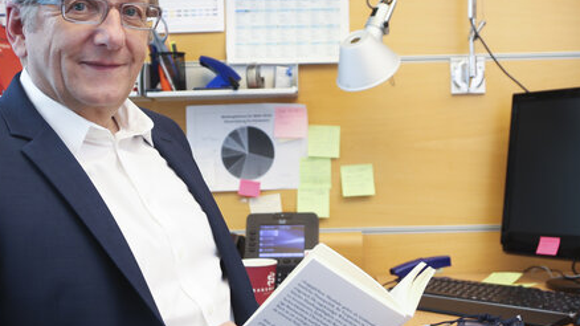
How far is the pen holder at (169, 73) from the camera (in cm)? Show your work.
Edges: (172, 50), (172, 91)
Actual span ≈ 11.5 cm
Span in pixels = 91 - 50 = 41 px
Focal length ≈ 630 px
Distance from the camera = focal length · actual span / span in pixels = 630 · 11.5 / 41 = 176.7 cm
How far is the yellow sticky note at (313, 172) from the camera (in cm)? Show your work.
Edges: (299, 173), (332, 173)
Actual span ≈ 9.9 cm
Span in pixels = 332 - 299 = 33 px
Distance from the camera = focal length · actual span / span in pixels = 630 · 9.9 / 33 = 189.0 cm
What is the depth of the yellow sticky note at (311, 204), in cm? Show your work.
Edges: (296, 202), (330, 202)
Actual span ≈ 9.9 cm
Span in pixels = 330 - 296 = 34 px
Distance from the camera = focal length · actual span / span in pixels = 630 · 9.9 / 34 = 183.4 cm
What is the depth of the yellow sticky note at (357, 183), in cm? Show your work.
Edges: (340, 180), (375, 181)
Actual span ≈ 10.3 cm
Span in pixels = √((375 - 340)² + (181 - 180)²) = 35 px
Distance from the camera = focal length · actual span / span in pixels = 630 · 10.3 / 35 = 185.4 cm
